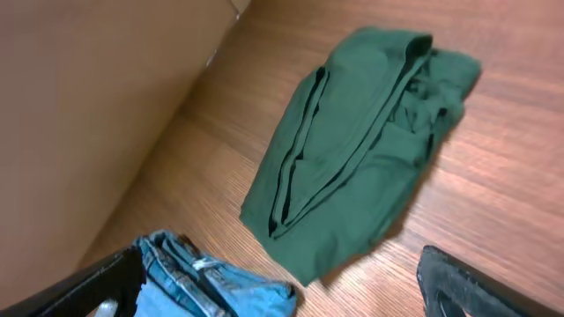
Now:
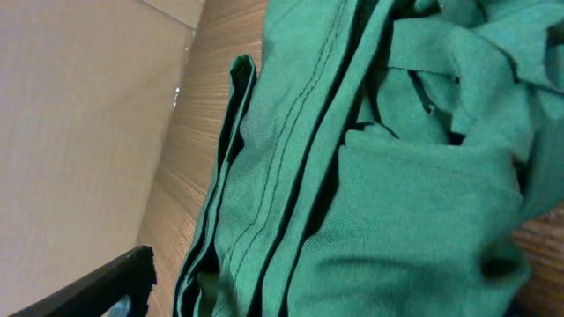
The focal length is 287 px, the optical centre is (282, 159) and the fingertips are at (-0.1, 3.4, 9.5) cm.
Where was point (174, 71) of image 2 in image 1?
[217, 38]
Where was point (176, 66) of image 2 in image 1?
[221, 31]
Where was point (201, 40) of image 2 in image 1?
[245, 25]
